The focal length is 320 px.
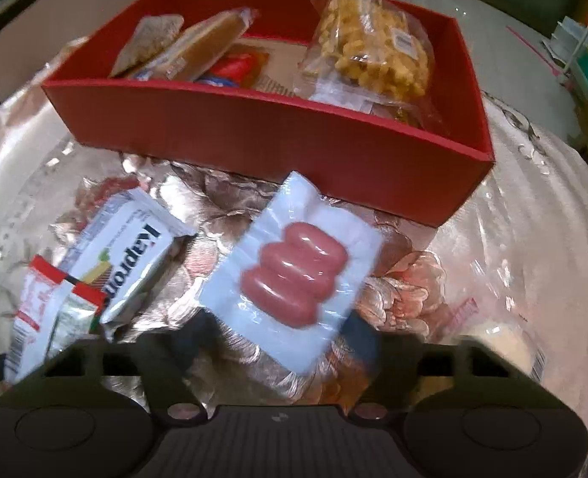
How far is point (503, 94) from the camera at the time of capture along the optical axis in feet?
2.212

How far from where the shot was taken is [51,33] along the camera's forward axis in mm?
230

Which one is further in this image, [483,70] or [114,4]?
[483,70]

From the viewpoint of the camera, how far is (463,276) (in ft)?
0.564

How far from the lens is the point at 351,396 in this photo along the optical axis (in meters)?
0.144

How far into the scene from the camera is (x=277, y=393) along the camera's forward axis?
144mm

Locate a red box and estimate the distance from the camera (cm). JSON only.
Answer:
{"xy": [263, 127], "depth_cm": 14.9}

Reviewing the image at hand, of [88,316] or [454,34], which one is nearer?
[88,316]

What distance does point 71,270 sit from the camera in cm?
14.8

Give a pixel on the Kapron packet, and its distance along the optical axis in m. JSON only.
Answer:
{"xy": [128, 254], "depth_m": 0.153}

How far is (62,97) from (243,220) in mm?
153

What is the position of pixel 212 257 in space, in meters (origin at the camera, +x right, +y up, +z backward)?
(-0.045, -0.010, -0.172)

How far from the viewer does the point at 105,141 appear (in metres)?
0.194

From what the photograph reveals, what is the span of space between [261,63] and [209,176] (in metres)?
0.125

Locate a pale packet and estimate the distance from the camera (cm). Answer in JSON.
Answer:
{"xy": [508, 339], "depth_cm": 11.8}

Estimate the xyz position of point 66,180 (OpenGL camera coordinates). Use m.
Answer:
(-0.172, 0.046, -0.193)

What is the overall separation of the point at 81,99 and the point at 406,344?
0.716 feet

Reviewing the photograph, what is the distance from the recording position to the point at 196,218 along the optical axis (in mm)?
182

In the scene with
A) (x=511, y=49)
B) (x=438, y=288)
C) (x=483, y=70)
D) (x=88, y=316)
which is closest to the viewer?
(x=88, y=316)
